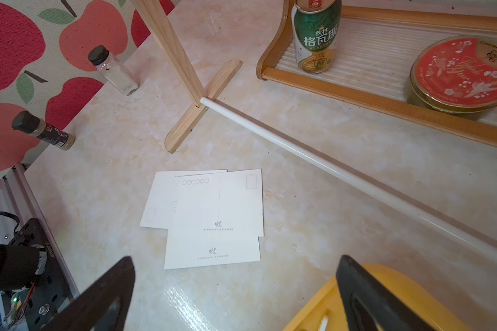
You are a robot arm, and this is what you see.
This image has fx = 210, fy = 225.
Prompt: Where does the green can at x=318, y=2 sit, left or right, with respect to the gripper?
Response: Right.

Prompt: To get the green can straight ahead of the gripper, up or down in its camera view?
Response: Up.

